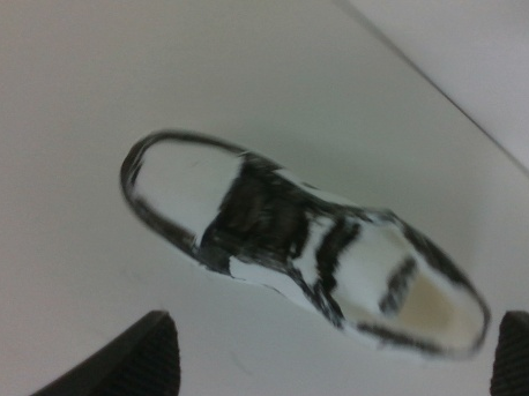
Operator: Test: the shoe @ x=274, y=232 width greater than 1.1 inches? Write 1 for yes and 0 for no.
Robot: 1
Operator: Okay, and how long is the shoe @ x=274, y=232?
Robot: ~15.8 centimetres
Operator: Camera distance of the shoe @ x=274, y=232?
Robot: ~19.5 centimetres
